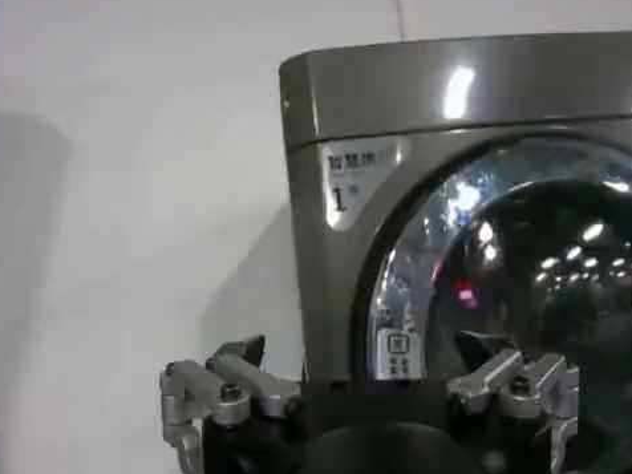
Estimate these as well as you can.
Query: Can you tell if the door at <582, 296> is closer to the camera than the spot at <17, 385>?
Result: yes
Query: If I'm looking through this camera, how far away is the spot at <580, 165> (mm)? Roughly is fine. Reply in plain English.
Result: From where the picture was taken, the spot at <580, 165> is about 595 millimetres away.
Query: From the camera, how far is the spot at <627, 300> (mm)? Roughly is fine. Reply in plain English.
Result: From where the picture was taken, the spot at <627, 300> is about 626 millimetres away.
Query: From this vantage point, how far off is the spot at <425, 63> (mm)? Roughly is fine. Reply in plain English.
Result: In camera coordinates, the spot at <425, 63> has a depth of 633 millimetres.
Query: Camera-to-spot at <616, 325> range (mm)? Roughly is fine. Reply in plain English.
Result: The distance from the camera to the spot at <616, 325> is 626 millimetres.
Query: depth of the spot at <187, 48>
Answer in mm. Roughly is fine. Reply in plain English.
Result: From the viewpoint of this photo, the spot at <187, 48> is 1427 millimetres away.
